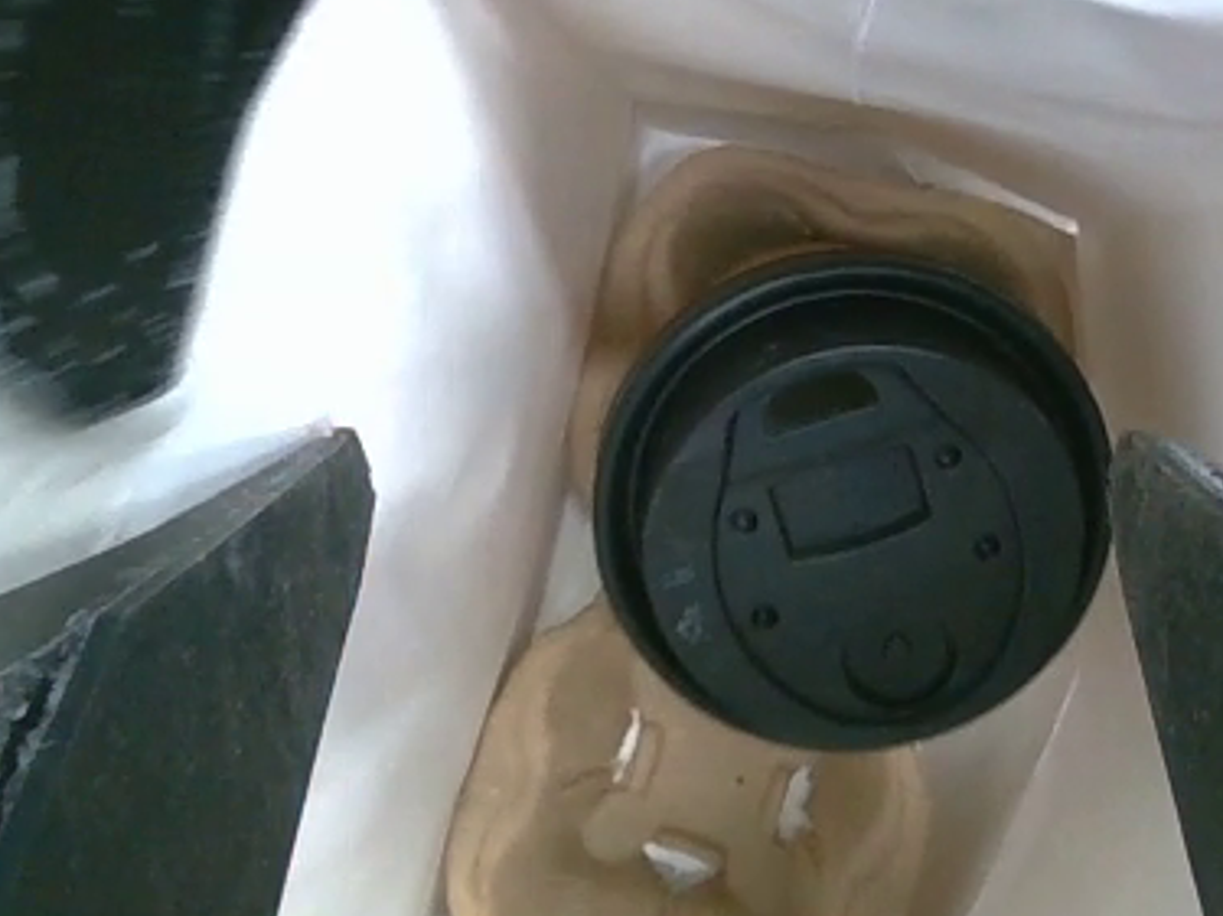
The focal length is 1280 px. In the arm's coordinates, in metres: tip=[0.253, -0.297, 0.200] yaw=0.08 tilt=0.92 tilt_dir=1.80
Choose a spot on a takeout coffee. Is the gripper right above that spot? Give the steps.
Takeout coffee: at (852, 503)
Where the gripper would land: (804, 437)
Gap right in the picture ≈ 0.006 m
Gap up in the picture ≈ -0.012 m
Picture right, in the arm's axes = (cos(yaw), sin(yaw)) = (cos(0.08), sin(0.08)) = (0.997, 0.080)
Picture up, in the arm's axes = (-sin(yaw), cos(yaw)) = (-0.080, 0.997)
Move = gap right × picture right + gap up × picture up = 0.006 × (0.997, 0.080) + (-0.012) × (-0.080, 0.997) = (0.007, -0.011) m
New position = tip + move = (0.253, -0.297) + (0.007, -0.011) = (0.260, -0.308) m
Length of the move = √(0.007² + (-0.011)²) = 0.013 m
Lined up (within 0.02 m)? 0.013 < 0.02, so yes
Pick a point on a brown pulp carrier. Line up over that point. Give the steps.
Brown pulp carrier: at (693, 914)
Where the gripper would land: (804, 437)
Gap right in the picture ≈ -0.046 m
Gap up in the picture ≈ -0.127 m
Picture right, in the arm's axes = (cos(yaw), sin(yaw)) = (cos(0.08), sin(0.08)) = (0.997, 0.080)
Picture up, in the arm's axes = (-sin(yaw), cos(yaw)) = (-0.080, 0.997)
Move = gap right × picture right + gap up × picture up = -0.046 × (0.997, 0.080) + (-0.127) × (-0.080, 0.997) = (-0.036, -0.130) m
New position = tip + move = (0.253, -0.297) + (-0.036, -0.130) = (0.217, -0.427) m
Length of the move = √((-0.036)² + (-0.130)²) = 0.135 m
Already lined up (within 0.02 m)? 0.135 ≥ 0.02, so no
